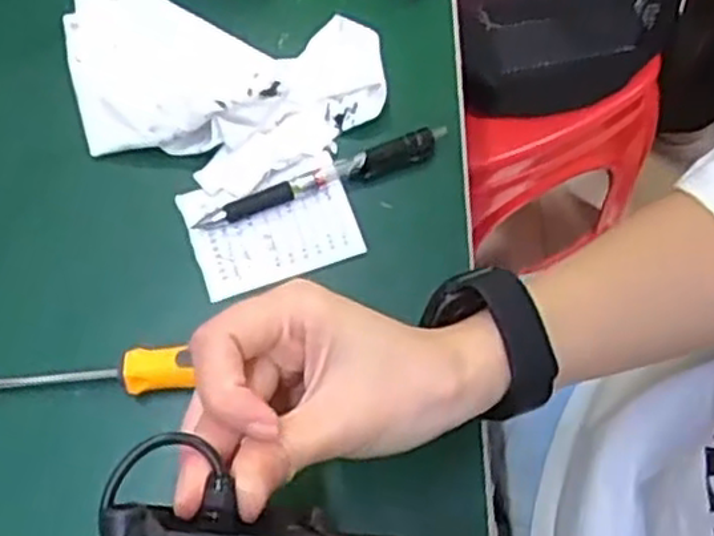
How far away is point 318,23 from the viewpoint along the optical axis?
499 millimetres

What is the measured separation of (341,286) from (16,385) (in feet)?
0.560

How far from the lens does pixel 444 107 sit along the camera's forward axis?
47.8cm

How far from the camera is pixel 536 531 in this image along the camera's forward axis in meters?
0.547

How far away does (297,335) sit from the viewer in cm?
31.7

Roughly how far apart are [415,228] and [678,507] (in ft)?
0.606

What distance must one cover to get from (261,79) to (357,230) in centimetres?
9.5

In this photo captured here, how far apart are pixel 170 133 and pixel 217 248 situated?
69 millimetres

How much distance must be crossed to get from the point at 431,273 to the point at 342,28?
6.17 inches

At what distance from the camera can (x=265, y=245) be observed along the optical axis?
0.455m

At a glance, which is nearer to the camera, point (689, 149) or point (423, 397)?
point (423, 397)

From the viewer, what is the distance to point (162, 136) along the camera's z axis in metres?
0.460

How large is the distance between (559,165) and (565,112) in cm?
6.8

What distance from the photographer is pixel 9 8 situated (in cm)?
50.7

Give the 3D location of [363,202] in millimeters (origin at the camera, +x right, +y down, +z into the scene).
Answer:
(3, -37, 462)

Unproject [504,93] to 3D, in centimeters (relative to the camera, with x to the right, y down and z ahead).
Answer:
(12.9, -15.5, 74.3)

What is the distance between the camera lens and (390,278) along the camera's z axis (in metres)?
0.452

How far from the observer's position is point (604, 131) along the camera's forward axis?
80.4 cm

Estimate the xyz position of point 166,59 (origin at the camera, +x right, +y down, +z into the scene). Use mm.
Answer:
(-109, -120, 473)
